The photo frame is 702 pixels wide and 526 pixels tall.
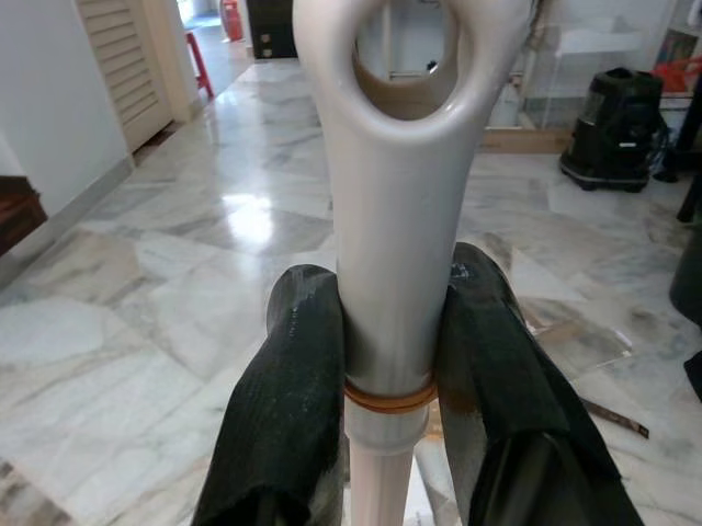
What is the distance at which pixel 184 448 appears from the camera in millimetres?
944

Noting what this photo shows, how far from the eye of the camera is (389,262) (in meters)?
0.071

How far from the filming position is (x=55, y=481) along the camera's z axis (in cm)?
90.3

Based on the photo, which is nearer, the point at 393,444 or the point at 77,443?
the point at 393,444

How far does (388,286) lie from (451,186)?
0.019 metres

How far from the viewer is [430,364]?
0.299 feet

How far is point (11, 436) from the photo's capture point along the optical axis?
3.239ft

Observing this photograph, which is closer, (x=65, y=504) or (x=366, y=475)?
(x=366, y=475)

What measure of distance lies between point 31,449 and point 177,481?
0.352m

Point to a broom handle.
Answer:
(393, 273)

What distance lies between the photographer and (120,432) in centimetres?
98.2

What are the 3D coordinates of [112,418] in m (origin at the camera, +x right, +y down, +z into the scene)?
(-0.553, 0.355, 1.011)

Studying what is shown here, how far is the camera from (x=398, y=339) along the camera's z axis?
82 mm

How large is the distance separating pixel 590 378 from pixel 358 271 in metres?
1.134

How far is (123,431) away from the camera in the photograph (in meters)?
0.984

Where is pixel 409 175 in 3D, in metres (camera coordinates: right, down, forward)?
(0.008, -0.012, 0.062)

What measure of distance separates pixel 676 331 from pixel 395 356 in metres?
1.348

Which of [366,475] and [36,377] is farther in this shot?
[36,377]
